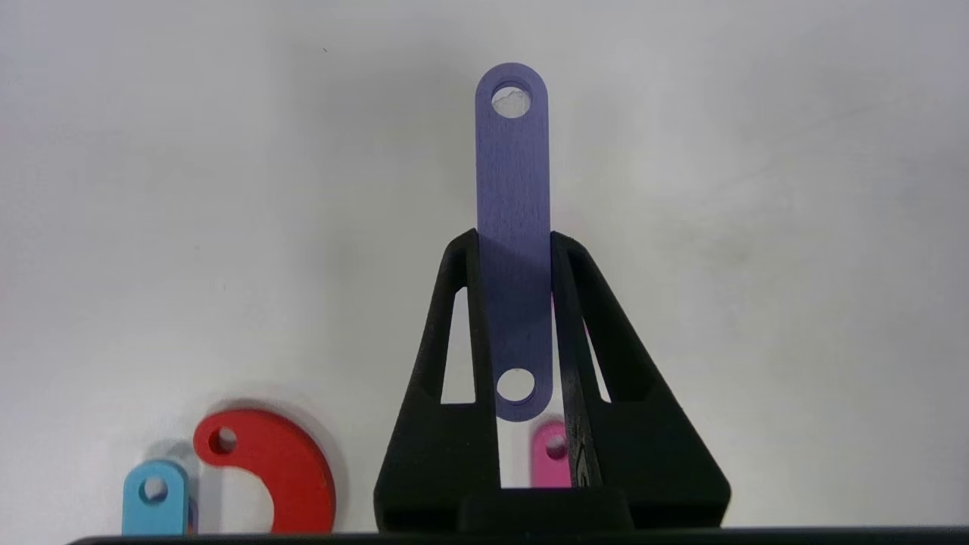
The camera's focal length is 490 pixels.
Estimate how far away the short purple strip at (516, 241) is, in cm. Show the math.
Physical size ≈ 1.7 cm
Endpoints: (480, 242), (550, 241)
Size in pixels = √((550 - 480)² + (242 - 241)²) = 70 px
Depth = focal length × physical size / size in pixels = 490 × 1.7 / 70 = 11.9 cm
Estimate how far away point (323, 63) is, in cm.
19.4
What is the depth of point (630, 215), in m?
0.197
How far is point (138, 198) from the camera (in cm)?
18.6
